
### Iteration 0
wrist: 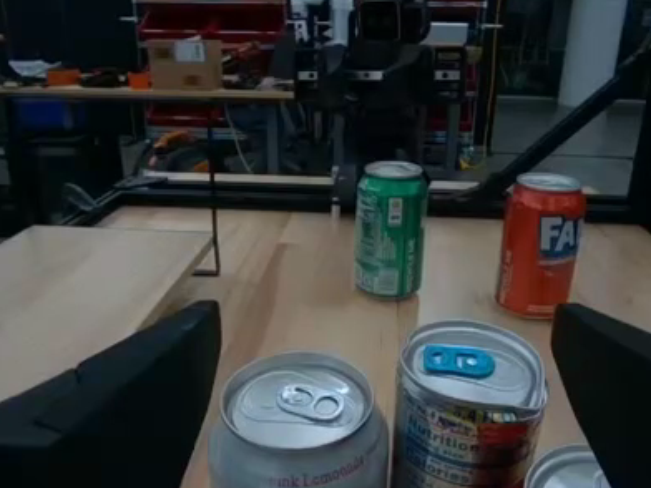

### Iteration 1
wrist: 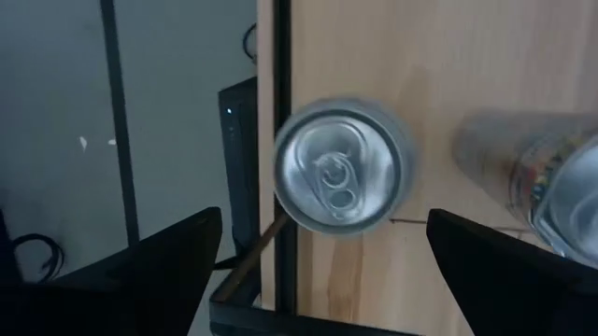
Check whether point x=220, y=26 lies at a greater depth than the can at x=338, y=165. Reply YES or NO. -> YES
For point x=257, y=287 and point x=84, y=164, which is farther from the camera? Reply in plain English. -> Looks like point x=84, y=164.
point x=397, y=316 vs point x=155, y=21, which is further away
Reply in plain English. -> Point x=155, y=21.
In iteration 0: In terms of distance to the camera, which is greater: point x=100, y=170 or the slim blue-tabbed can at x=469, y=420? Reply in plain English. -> Point x=100, y=170 is farther.
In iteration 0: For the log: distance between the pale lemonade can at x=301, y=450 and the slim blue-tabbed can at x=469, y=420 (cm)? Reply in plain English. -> Straight line: 5.5 centimetres.
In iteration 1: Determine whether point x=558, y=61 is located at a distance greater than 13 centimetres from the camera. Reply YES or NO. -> YES
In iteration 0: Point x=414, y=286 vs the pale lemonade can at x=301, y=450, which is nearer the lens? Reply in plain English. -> The nearer one is the pale lemonade can at x=301, y=450.
